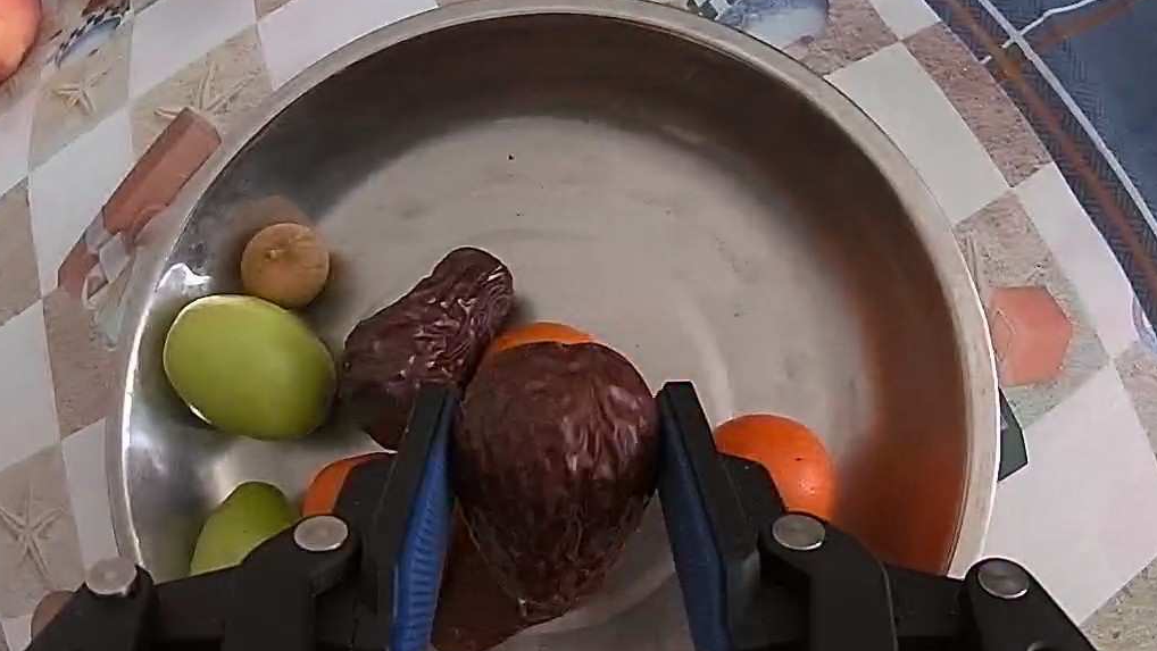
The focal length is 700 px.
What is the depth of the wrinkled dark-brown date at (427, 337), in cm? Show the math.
Physical span ~ 5.2 cm
Edge pixels: (350, 410), (505, 266)
Apparent span = sqrt((505 - 350)**2 + (410 - 266)**2) = 212 px
Distance = focal length * physical span / apparent span = 700 * 5.2 / 212 = 17.2 cm
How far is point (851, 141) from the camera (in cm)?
15.7
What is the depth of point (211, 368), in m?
0.164
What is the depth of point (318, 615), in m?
0.068
